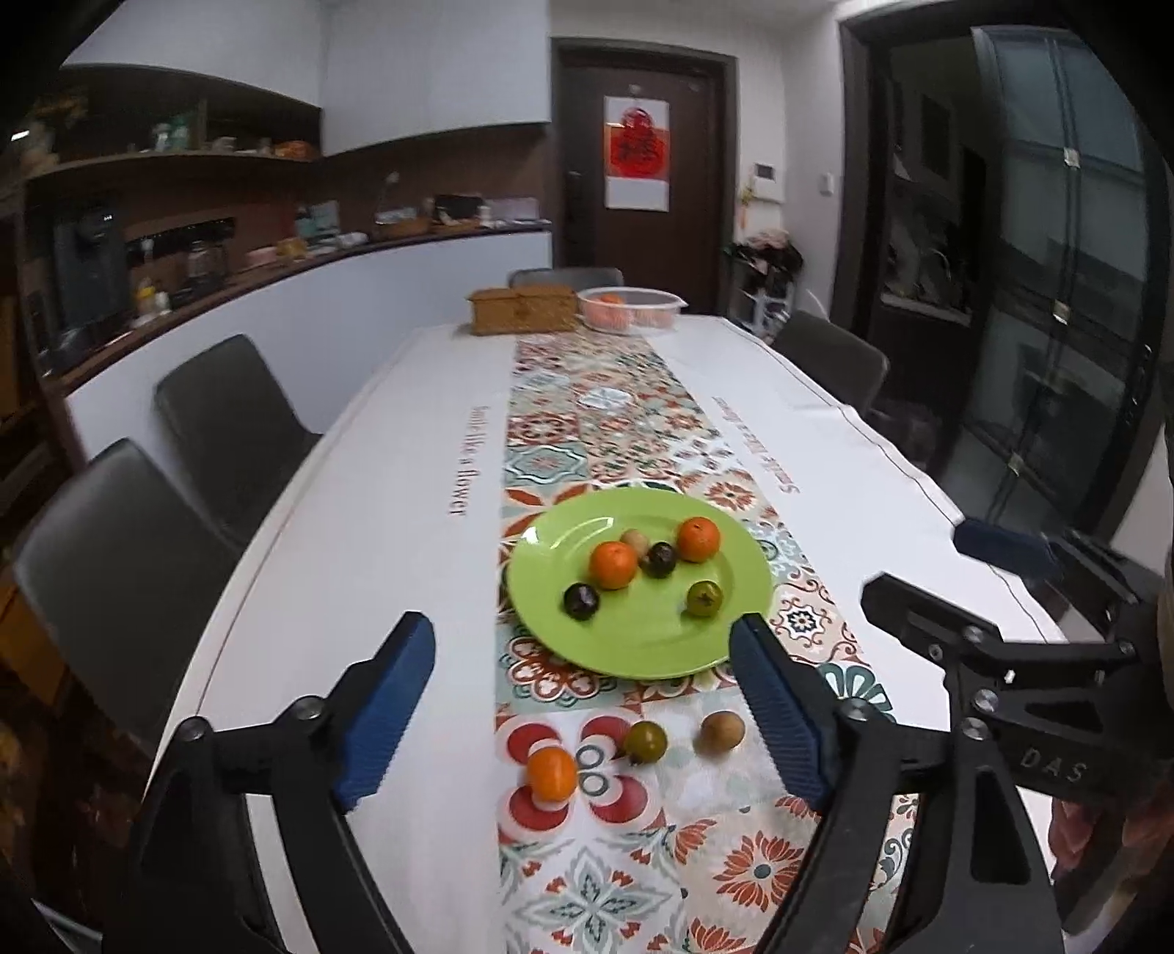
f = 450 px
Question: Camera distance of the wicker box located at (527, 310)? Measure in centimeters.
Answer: 101.0

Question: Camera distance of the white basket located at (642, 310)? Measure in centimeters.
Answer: 97.7

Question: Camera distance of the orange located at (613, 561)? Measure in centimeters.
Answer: 35.5

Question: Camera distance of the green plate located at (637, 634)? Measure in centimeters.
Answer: 33.0

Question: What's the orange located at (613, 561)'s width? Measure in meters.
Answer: 0.039

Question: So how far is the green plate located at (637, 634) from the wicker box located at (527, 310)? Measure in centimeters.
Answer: 89.5

